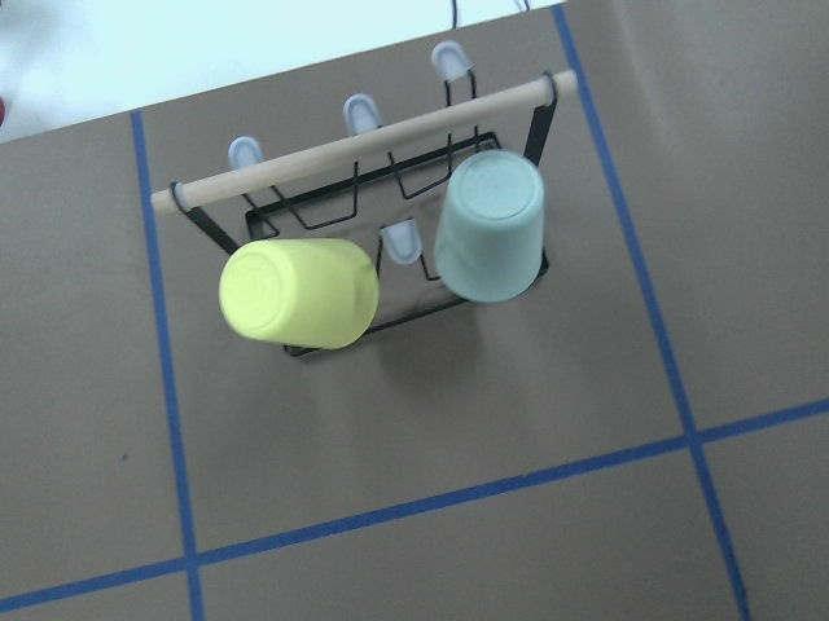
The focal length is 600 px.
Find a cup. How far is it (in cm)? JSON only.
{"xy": [292, 291], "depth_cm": 34.7}
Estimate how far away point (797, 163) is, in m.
0.527
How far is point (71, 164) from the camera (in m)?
0.555
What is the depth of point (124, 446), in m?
0.494
